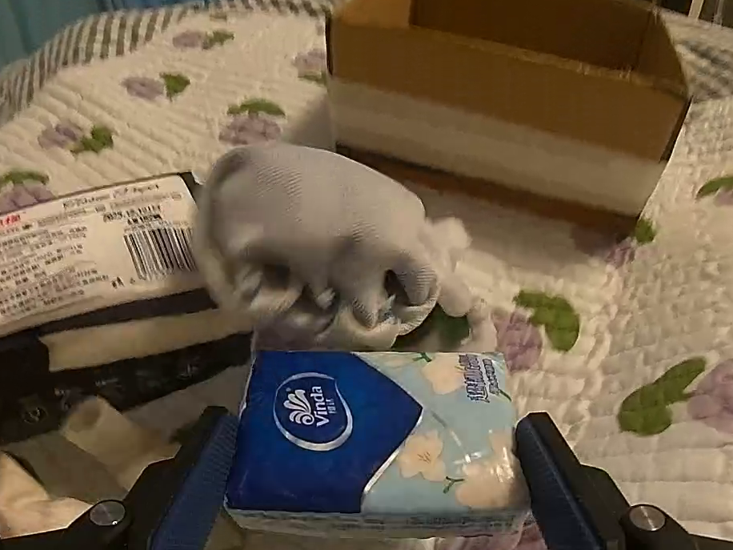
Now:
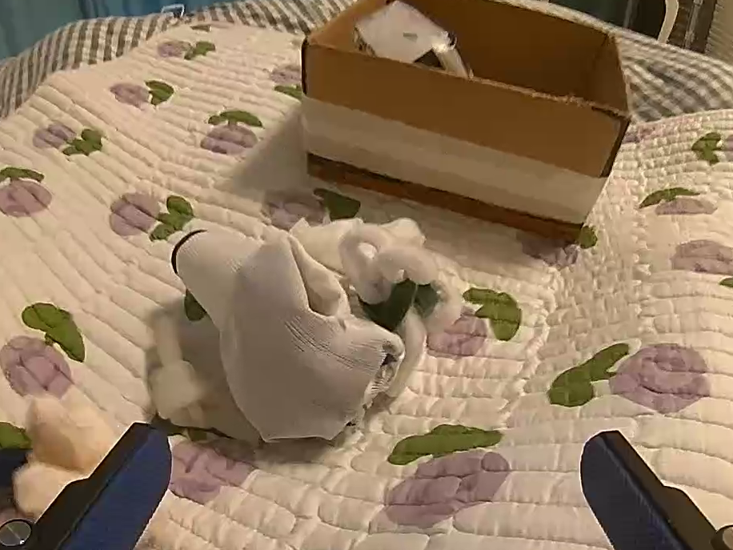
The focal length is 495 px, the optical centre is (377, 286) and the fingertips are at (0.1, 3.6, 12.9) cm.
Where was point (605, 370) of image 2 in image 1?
[681, 390]
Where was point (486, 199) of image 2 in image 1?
[535, 189]
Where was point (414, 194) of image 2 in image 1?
[457, 186]
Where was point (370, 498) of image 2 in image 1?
[420, 548]
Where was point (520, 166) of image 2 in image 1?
[571, 151]
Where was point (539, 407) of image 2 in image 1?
[609, 435]
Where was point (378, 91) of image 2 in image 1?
[413, 70]
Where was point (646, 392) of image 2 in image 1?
[731, 417]
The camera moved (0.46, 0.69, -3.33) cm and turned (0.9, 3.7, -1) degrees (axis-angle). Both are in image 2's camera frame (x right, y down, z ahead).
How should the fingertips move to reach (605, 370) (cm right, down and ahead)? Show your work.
Match in image 1: (681, 390)
Lens distortion: too large to triangulate
Depth ≈ 19.9 cm
Right of the camera ≈ 10.0 cm
Down from the camera ≈ 3.7 cm
From the fingertips = (right, down, depth) - fingertips = (10.0, 3.7, 19.9) - (0.1, 3.6, 12.9) = (9.9, 0.1, 7.0) cm
Between the fingers? no
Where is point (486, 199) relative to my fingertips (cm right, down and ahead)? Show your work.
Match in image 1: (535, 189)
Lens distortion: too large to triangulate
Depth ≈ 33.2 cm
Right of the camera ≈ 7.5 cm
Down from the camera ≈ -6.0 cm
From the fingertips = (right, down, depth) - fingertips = (7.5, -6.0, 33.2) - (0.1, 3.6, 12.9) = (7.4, -9.6, 20.3) cm
Between the fingers? no
